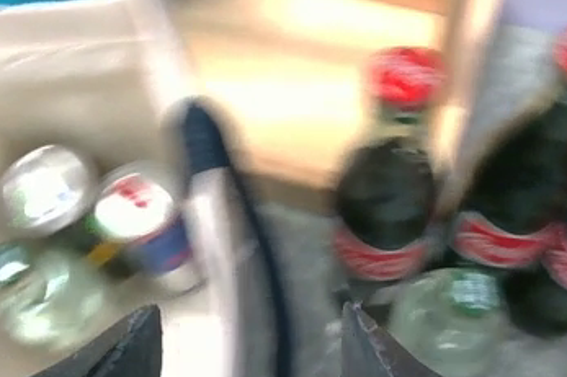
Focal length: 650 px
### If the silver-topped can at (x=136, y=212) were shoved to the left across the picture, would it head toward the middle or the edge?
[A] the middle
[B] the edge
[B] the edge

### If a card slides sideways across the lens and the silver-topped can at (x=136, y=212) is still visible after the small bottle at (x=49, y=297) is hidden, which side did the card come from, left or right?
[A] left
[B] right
[A] left

